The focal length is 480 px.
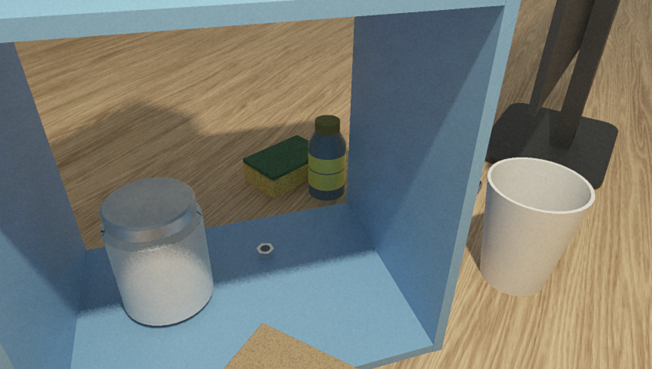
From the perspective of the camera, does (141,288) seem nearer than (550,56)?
Yes

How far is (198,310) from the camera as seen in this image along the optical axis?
433 millimetres

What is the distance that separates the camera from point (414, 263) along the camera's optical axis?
16.69 inches

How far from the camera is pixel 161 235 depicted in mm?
374

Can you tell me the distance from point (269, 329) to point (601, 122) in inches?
27.07

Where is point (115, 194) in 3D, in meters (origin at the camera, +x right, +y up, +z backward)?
(-0.175, -0.008, -0.402)

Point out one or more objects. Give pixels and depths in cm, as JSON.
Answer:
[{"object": "sponge", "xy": [278, 167], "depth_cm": 60.5}, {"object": "jar", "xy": [158, 250], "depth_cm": 37.5}, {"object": "cup", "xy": [527, 231], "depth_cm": 41.9}, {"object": "bottle", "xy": [327, 159], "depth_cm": 57.0}]

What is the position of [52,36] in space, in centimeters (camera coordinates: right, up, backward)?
(-11.3, 6.1, -19.9)

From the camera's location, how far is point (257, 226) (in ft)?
1.79

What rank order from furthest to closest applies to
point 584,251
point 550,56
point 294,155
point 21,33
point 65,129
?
point 65,129 > point 294,155 > point 584,251 > point 550,56 > point 21,33

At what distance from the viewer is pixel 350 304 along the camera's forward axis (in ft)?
1.48

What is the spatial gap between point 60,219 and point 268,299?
0.20 m

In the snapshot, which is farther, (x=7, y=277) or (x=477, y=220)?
(x=477, y=220)

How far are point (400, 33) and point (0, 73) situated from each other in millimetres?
296

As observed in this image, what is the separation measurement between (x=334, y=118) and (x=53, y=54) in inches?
30.88

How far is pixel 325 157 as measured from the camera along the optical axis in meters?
0.57

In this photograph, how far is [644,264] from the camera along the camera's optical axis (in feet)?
1.69

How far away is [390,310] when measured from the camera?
44.5 cm
